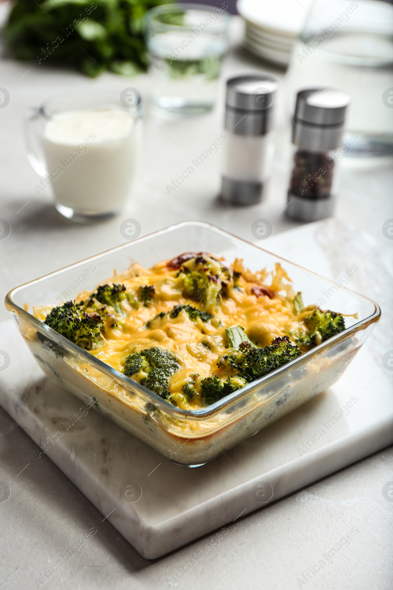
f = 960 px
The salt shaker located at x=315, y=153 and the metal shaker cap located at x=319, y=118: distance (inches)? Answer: Approx. 1.1 in
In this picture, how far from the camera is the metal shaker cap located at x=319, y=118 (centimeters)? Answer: Approx. 70.4 cm
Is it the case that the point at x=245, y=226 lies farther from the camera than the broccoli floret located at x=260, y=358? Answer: Yes
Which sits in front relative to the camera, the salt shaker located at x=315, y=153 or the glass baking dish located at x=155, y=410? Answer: The glass baking dish
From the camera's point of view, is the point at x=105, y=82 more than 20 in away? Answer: Yes
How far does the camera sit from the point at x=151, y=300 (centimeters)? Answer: Approx. 54.7 cm
